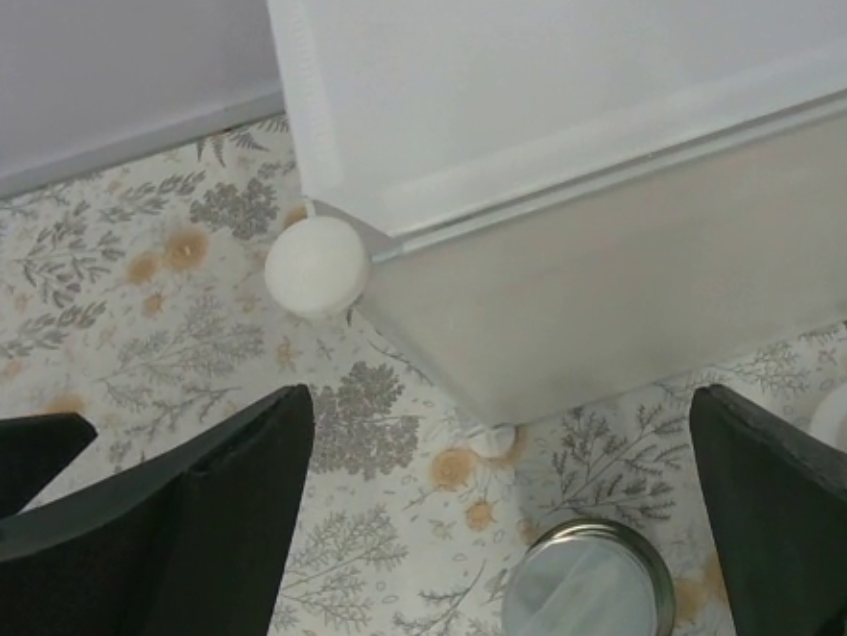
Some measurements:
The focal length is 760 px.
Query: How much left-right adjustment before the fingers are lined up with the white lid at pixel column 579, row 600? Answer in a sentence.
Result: The left-right offset of the white lid at pixel column 579, row 600 with respect to the end effector is 1.3 in to the right.
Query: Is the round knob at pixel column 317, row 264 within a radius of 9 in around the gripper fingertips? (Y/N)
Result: Y.
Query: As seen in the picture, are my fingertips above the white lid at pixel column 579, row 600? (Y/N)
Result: Y.
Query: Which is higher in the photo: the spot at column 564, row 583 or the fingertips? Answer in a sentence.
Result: In the photo, the fingertips appear higher than the spot at column 564, row 583.
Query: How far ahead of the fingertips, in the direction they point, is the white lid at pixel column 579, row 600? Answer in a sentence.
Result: Depth-wise, along the approach, the white lid at pixel column 579, row 600 lies in front of the fingers by 1.3 in.
